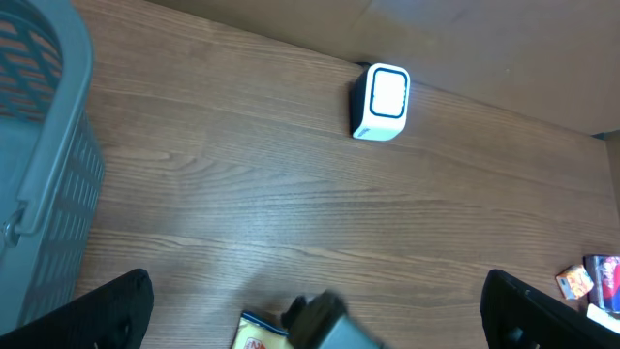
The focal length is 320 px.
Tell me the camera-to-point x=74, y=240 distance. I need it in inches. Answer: That's 13.3 inches.
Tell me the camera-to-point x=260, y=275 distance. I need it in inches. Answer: That's 19.4 inches.
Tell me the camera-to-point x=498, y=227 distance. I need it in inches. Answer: That's 27.8 inches.
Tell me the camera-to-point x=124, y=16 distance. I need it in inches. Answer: That's 19.5 inches.
